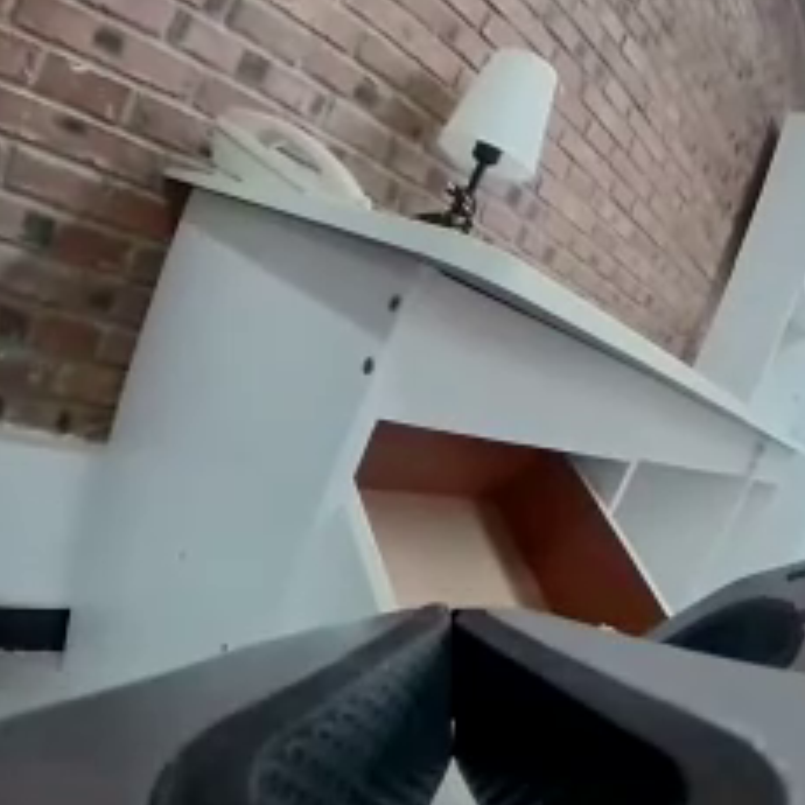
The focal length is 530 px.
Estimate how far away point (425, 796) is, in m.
0.093
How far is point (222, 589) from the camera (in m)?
0.314
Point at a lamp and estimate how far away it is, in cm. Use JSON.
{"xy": [495, 138], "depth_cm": 72.0}
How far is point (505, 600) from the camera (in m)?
0.432
